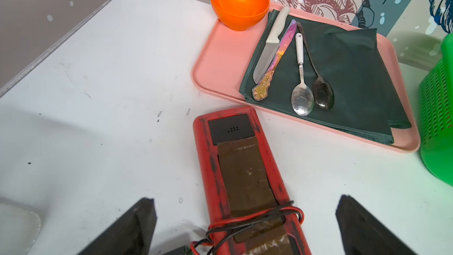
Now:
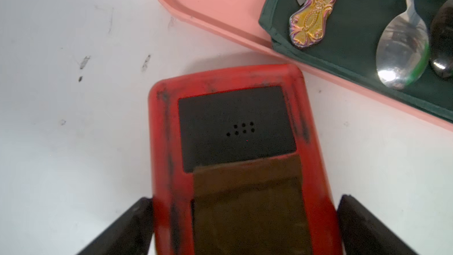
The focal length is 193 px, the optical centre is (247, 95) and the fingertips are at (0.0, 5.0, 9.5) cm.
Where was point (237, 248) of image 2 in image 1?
[237, 170]
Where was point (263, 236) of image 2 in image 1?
[246, 165]
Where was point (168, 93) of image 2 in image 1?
[203, 118]
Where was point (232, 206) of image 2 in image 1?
[233, 156]
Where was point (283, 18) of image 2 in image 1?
[249, 89]
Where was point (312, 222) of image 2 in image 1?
[264, 159]
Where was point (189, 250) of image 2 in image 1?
[218, 171]
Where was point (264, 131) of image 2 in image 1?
[242, 129]
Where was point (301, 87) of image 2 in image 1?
[254, 113]
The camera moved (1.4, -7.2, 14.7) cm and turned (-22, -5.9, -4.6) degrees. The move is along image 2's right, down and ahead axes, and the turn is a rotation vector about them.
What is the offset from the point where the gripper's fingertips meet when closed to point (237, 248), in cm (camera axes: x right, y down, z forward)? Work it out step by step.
Same point in image 1: (237, 170)
Lens distortion: small
Without the rotation = (237, 170) rotated by (22, 5.9, 4.6) degrees = (254, 92)
Parallax in y = 92 − 248 = -156 px
Pixels from centre = 92 − 95 = -3 px
Depth = (focal length × move down − pixels from centre × move ahead) ÷ parallax = (193 × (-7.2) − (-3) × 14.7) ÷ (-156) = (-1389.6 − (-44.1)) ÷ (-156) = -1345.5 ÷ (-156) = 8.6 cm
Right of the camera ≈ -0.4 cm
Down from the camera ≈ 6.4 cm
From the fingertips = (right, down, depth) − fingertips = (-0.4, 6.4, 8.6) − (0.0, 5.0, 9.5) = (-0.4, 1.4, -0.9) cm
If I closed now, would that point be between the fingertips? yes
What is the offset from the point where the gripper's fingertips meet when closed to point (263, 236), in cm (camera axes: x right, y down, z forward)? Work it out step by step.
Same point in image 1: (246, 165)
Lens distortion: small
Without the rotation = (246, 165) rotated by (22, 5.9, 4.6) degrees = (263, 89)
Parallax in y = 89 − 236 = -147 px
Pixels from centre = 89 − 95 = -6 px
Depth = (focal length × move down − pixels from centre × move ahead) ÷ parallax = (193 × (-7.2) − (-6) × 14.7) ÷ (-147) = (-1389.6 − (-88.2)) ÷ (-147) = -1301.4 ÷ (-147) = 8.9 cm
Right of the camera ≈ 0.8 cm
Down from the camera ≈ 6.0 cm
From the fingertips = (right, down, depth) − fingertips = (0.8, 6.0, 8.9) − (0.0, 5.0, 9.5) = (0.8, 1.0, -0.6) cm
If I closed now, would that point be between the fingertips? yes
